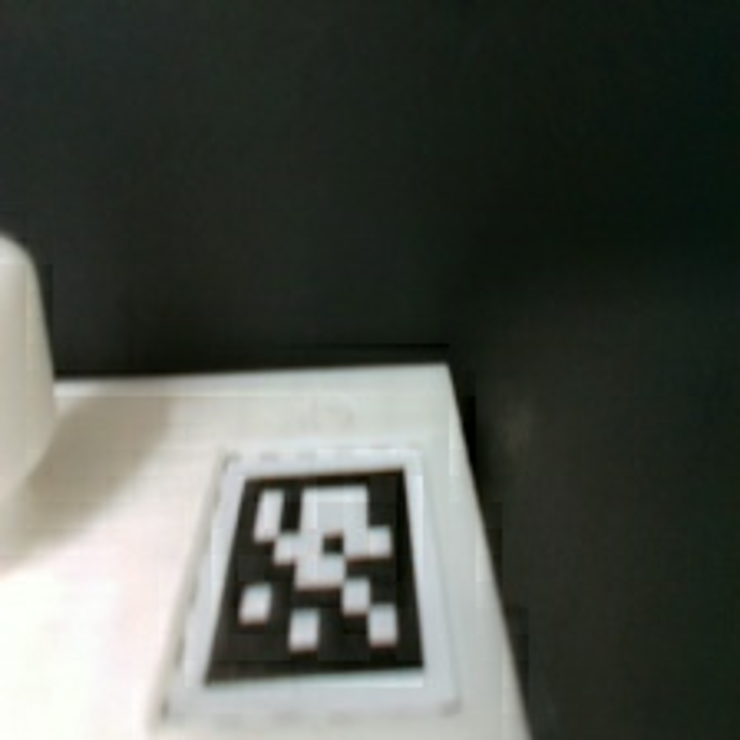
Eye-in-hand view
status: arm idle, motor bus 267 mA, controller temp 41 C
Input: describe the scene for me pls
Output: A pale, flat surface fills the lower left, with a black and white square-patterned tag lying near its right edge. Part of a smooth whitish object shows at the left edge, casting a soft shadow. Everything beyond the surface is dark and mostly featureless, and the image is a bit blurry.
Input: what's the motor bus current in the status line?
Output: 267 mA
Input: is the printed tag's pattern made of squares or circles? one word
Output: Squares
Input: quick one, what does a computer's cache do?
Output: It keeps frequently used data in fast storage so it can be accessed more quickly.
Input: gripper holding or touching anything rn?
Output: No gripper fingers are clearly in view, and nothing can be seen being held.
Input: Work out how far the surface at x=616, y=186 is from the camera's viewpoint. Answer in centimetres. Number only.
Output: 7.7
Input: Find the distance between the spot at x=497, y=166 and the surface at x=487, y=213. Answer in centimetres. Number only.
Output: 0.4
